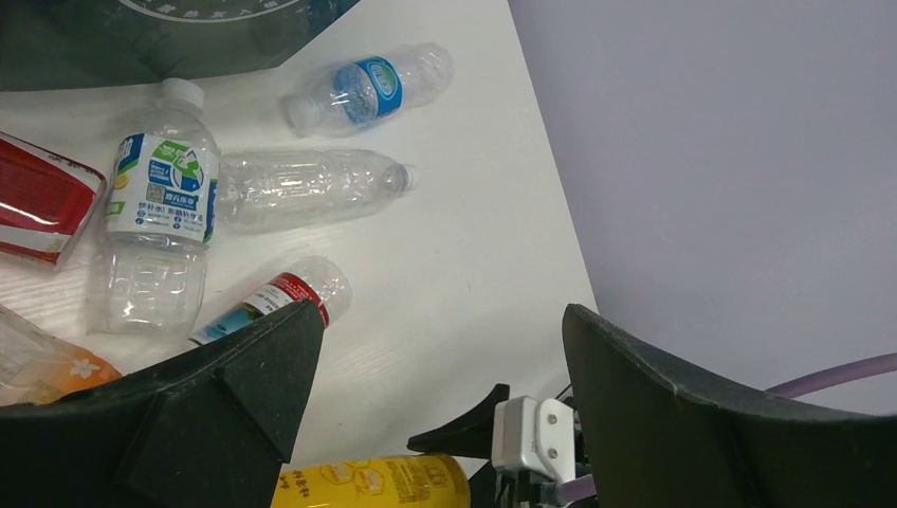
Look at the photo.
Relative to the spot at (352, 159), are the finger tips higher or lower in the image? lower
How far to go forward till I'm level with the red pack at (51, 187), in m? approx. 0.119 m
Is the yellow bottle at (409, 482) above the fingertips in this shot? no
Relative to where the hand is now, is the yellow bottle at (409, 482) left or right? left
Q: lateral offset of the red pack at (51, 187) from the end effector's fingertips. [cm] left by 23.7 cm
